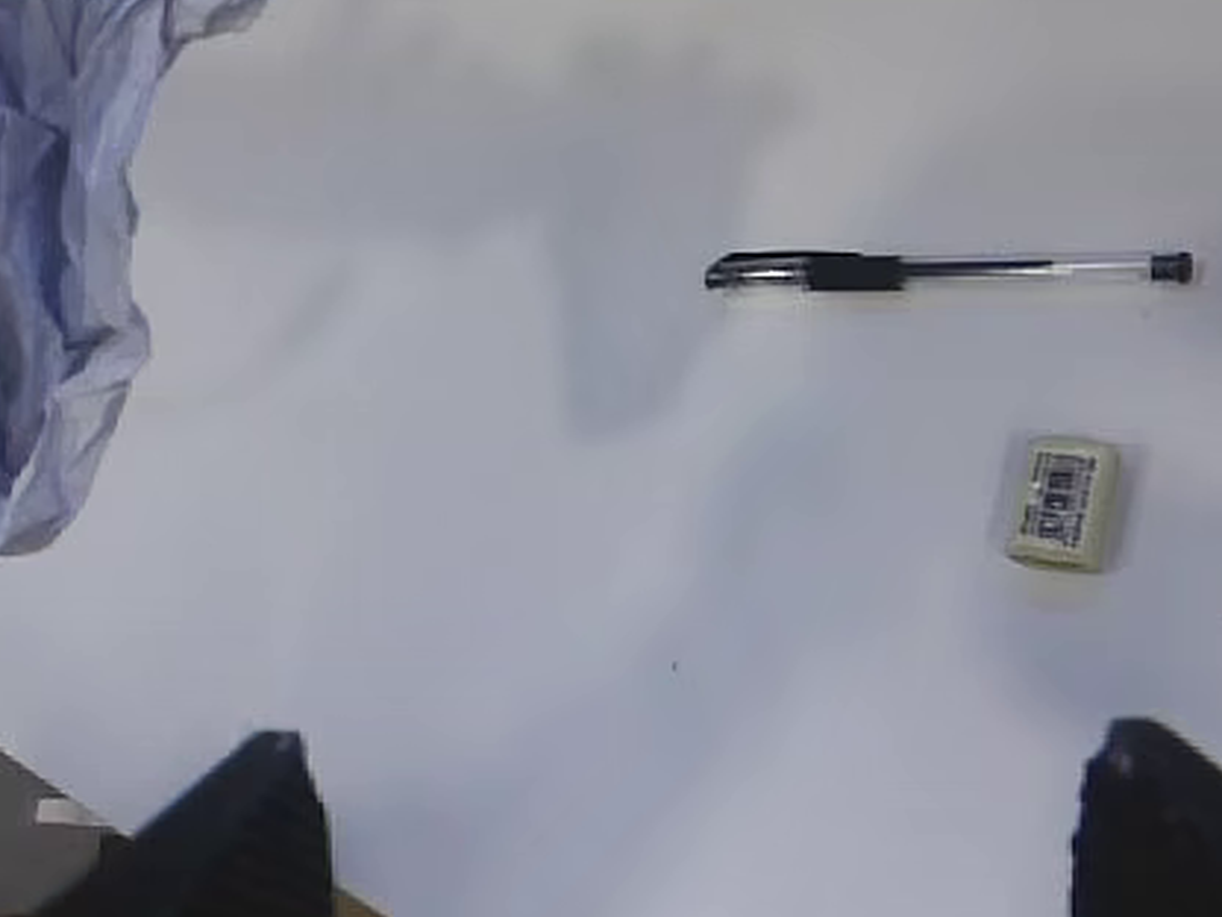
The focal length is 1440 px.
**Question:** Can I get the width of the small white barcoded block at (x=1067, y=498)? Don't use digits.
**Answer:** twenty-four millimetres

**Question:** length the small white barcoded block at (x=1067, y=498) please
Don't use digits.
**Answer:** thirty-four millimetres

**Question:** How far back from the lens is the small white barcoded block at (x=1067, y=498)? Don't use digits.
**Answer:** three hundred sixty-six millimetres

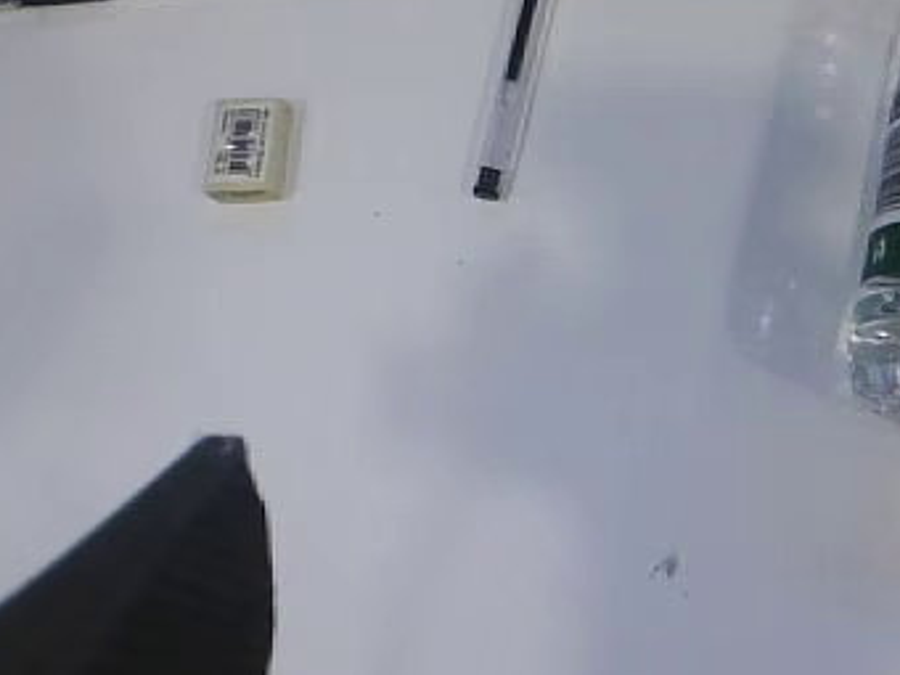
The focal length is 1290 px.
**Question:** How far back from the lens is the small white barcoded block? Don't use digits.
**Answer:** four hundred ten millimetres

